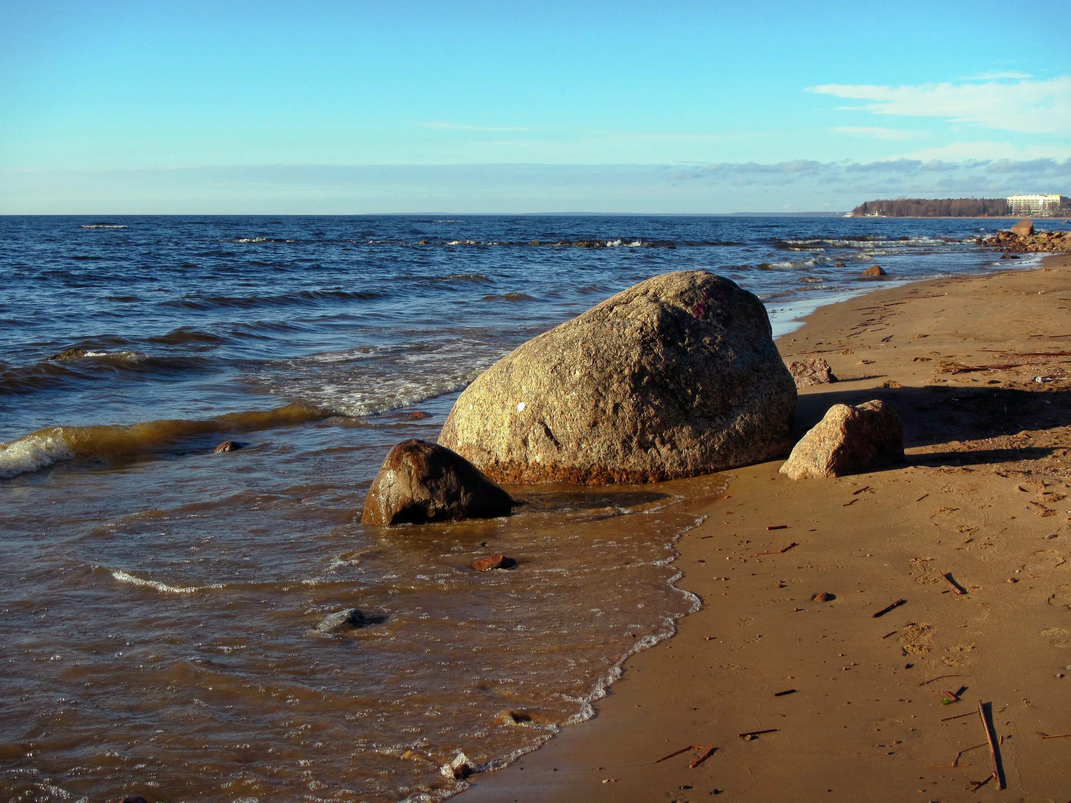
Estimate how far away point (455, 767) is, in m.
2.777
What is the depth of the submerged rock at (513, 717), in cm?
308.6
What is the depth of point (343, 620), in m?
3.922
